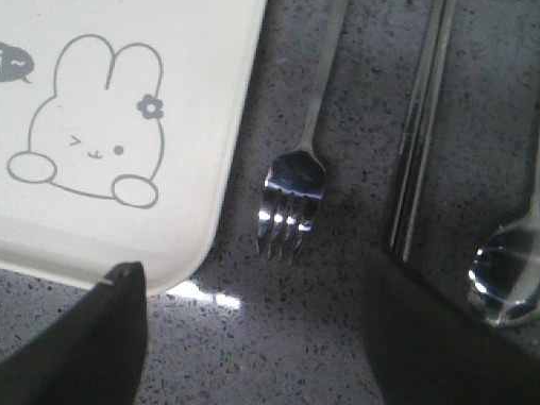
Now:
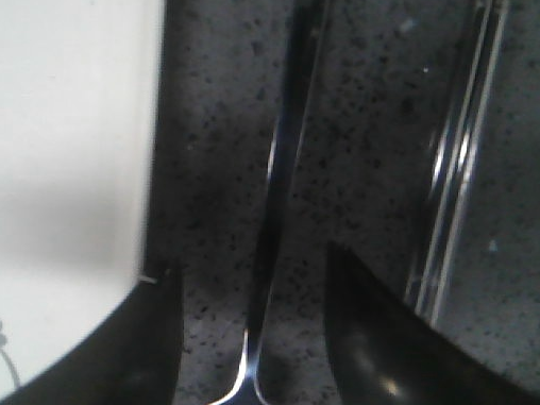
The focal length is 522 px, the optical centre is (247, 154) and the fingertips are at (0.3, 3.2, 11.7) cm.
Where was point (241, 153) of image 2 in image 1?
[312, 20]
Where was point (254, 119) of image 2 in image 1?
[321, 2]
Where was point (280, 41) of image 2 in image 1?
out of view
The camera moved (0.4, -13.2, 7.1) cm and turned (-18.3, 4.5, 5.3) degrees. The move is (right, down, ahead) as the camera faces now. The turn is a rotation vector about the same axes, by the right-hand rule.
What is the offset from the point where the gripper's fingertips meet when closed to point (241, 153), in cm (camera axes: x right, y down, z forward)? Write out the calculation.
In image 1: (312, 20)
Lens distortion: small
Without the rotation = (312, 20) rotated by (18.3, -4.5, -5.3) degrees = (254, -184)
Shift in y = -184 - 153 = -337 px
Pixels from centre = -184 - 154 = -338 px
Depth = (focal length * move down - pixels from centre * move ahead) / shift = (522 * (-13.2) - (-338) * 7.1) / (-337) = (-6890.4 - (-2399.8)) / (-337) = -4490.6 / (-337) = 13.3 cm
Right of the camera = (x - centre x) * depth / focal length = (241 - 247) * 13.3 / 522 = -0.2 cm
Down from the camera = (y - centre y) * depth / focal length = (153 - 154) * 13.3 / 522 = 0.0 cm
Offset = (right, down, depth) - fingertips = (-0.2, 0.0, 13.3) - (0.3, 3.2, 11.7) = (-0.5, -3.2, 1.6) cm
If I closed now, would that point be between the fingertips? no
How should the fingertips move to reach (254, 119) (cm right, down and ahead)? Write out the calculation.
In image 1: (321, 2)
Lens distortion: small
Without the rotation = (321, 2) rotated by (18.3, -4.5, -5.3) degrees = (263, -209)
Shift in y = -209 - 119 = -328 px
Pixels from centre = -209 - 154 = -363 px
Depth = (focal length * move down - pixels from centre * move ahead) / shift = (522 * (-13.2) - (-363) * 7.1) / (-328) = (-6890.4 - (-2577.3)) / (-328) = -4313.1 / (-328) = 13.1 cm
Right of the camera = (x - centre x) * depth / focal length = (254 - 247) * 13.1 / 522 = 0.2 cm
Down from the camera = (y - centre y) * depth / focal length = (119 - 154) * 13.1 / 522 = -0.9 cm
Offset = (right, down, depth) - fingertips = (0.2, -0.9, 13.1) - (0.3, 3.2, 11.7) = (-0.1, -4.1, 1.4) cm
If I closed now, would that point be between the fingertips? no
